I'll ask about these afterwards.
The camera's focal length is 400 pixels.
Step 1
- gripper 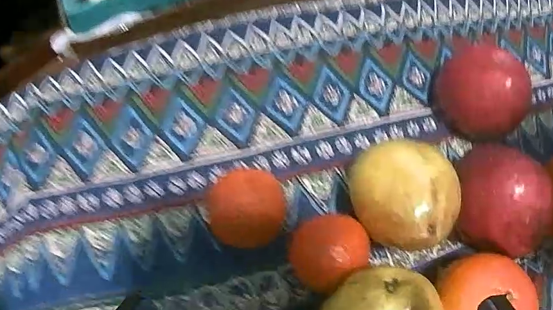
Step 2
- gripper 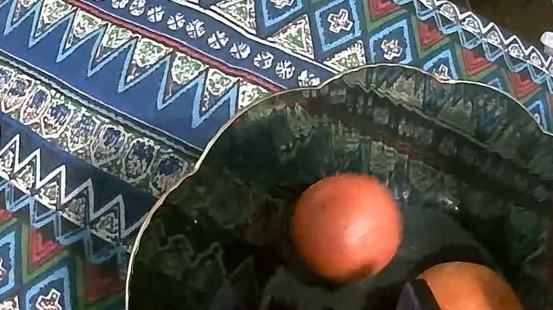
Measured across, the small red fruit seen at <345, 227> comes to 0.04 m.
